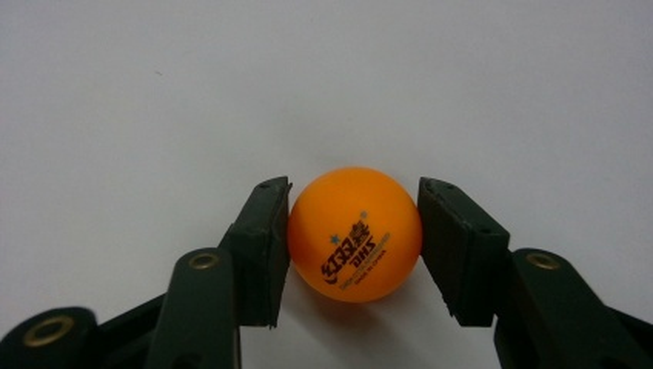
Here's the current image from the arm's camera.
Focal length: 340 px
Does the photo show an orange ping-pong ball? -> yep
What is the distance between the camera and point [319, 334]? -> 10.7 cm
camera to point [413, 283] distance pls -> 11.6 cm
